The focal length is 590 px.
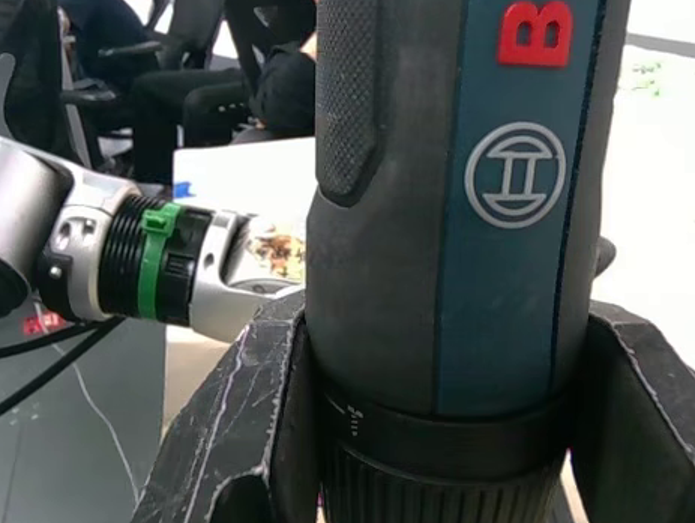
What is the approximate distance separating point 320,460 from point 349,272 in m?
0.030

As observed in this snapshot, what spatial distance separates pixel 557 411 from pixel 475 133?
1.51 inches

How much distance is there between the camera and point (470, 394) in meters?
0.069

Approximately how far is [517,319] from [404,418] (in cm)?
1.8

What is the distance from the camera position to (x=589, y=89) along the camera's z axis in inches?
2.32

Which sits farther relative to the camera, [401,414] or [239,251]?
[239,251]

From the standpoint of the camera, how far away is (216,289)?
10.35 inches

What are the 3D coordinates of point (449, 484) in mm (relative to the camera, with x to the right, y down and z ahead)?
(13, 28, 73)

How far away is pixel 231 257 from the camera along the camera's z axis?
26.9cm

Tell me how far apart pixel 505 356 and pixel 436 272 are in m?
0.013

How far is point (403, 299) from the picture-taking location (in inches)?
2.59

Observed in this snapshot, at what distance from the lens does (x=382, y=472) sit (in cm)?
7.5

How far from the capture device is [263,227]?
10.92 inches

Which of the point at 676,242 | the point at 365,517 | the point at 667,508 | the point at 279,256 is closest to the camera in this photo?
the point at 667,508

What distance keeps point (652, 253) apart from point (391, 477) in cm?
37.4

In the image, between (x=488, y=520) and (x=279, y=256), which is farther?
(x=279, y=256)

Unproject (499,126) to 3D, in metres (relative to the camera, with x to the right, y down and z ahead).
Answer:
(0.016, -0.014, 0.059)

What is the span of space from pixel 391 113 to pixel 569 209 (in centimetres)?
2.2

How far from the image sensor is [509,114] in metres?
0.058

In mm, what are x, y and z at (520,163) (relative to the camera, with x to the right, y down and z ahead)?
(18, -10, 60)

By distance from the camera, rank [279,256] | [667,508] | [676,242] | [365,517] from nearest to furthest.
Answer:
[667,508] → [365,517] → [279,256] → [676,242]

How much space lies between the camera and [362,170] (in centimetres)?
6.4
